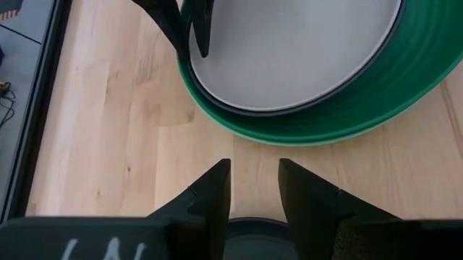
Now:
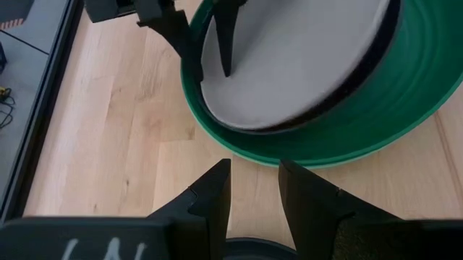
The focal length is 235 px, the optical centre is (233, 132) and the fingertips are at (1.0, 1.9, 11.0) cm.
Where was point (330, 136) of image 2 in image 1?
[333, 109]
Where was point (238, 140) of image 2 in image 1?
[238, 120]
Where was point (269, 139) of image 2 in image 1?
[270, 116]
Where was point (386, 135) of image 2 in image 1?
[392, 106]
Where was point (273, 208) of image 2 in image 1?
[275, 187]
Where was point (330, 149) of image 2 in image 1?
[334, 123]
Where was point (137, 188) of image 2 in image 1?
[138, 174]
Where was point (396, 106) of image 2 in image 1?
[401, 74]
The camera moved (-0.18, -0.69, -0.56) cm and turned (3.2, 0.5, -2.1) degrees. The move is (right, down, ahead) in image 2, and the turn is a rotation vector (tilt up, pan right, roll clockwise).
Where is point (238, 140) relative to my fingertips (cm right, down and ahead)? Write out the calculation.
Same point in image 1: (238, 120)
Lens distortion: small
Corrected for the turn = (238, 120) rotated by (-3.2, -0.5, 2.1) degrees = (236, 133)
Shift in y = 133 - 140 = -7 px, too small to triangulate
Depth ≈ 21.2 cm
Right of the camera = (x - centre x) × depth / focal length = (238 - 233) × 21.2 / 235 = 0.5 cm
Down from the camera = (y - centre y) × depth / focal length = (140 - 132) × 21.2 / 235 = 0.7 cm
Offset = (right, down, depth) - fingertips = (0.5, 0.7, 21.2) - (1.0, 1.9, 11.0) = (-0.5, -1.2, 10.2) cm
Would closing now pinch that exact spot? no
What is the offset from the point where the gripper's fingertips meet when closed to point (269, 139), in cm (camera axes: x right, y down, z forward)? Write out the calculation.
Same point in image 1: (270, 116)
Lens distortion: small
Corrected for the turn = (270, 116) rotated by (-3.2, -0.5, 2.1) degrees = (268, 130)
Shift in y = 130 - 139 = -9 px, too small to triangulate
Depth ≈ 21.2 cm
Right of the camera = (x - centre x) × depth / focal length = (269 - 233) × 21.2 / 235 = 3.2 cm
Down from the camera = (y - centre y) × depth / focal length = (139 - 132) × 21.2 / 235 = 0.6 cm
Offset = (right, down, depth) - fingertips = (3.2, 0.6, 21.2) - (1.0, 1.9, 11.0) = (2.2, -1.3, 10.2) cm
Would closing now pinch that exact spot? no
